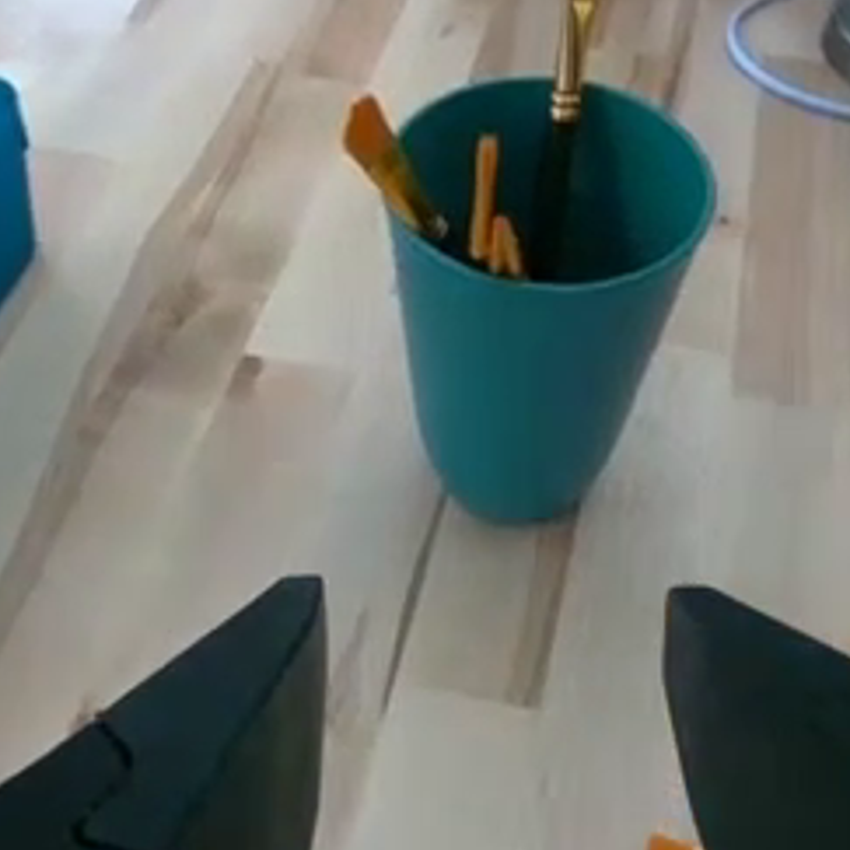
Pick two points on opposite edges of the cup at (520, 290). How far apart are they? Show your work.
Actual size: about 7.5 cm
Edge pixels: (393, 236), (653, 347)
Size in pixels = sqrt((653 - 393)^2 + (347 - 236)^2) = 283 px
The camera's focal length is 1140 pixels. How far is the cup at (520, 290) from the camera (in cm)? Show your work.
Distance = focal length * actual size / size in pixels = 1140 * 7.5 / 283 = 30.2 cm
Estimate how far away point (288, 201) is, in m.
0.47
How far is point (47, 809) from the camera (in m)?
0.06
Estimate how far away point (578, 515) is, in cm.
37.3
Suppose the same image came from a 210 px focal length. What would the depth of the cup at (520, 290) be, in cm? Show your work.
Distance = focal length * actual size / size in pixels = 210 * 7.5 / 283 = 5.6 cm
